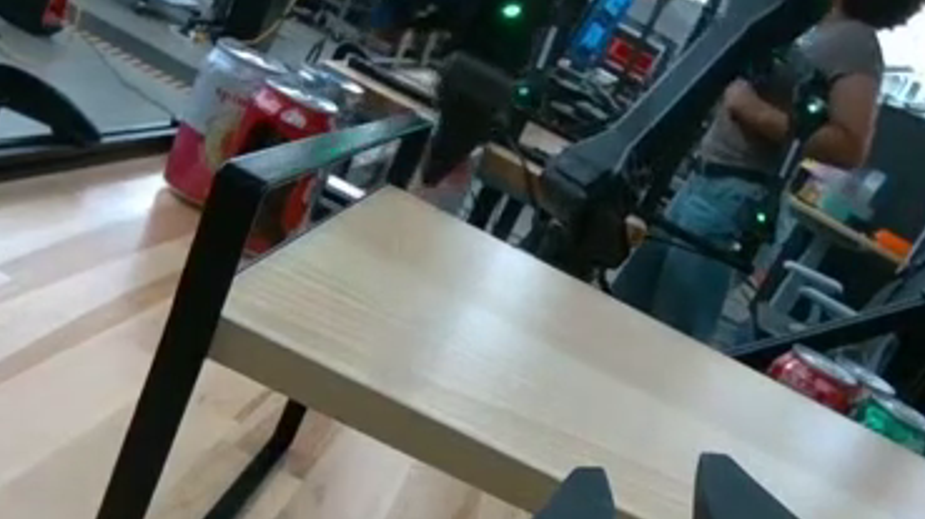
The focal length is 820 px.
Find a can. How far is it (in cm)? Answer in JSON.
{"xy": [828, 382], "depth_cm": 61.5}
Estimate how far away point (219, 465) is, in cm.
39.1
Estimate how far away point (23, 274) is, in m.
0.451
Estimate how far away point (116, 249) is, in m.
0.528
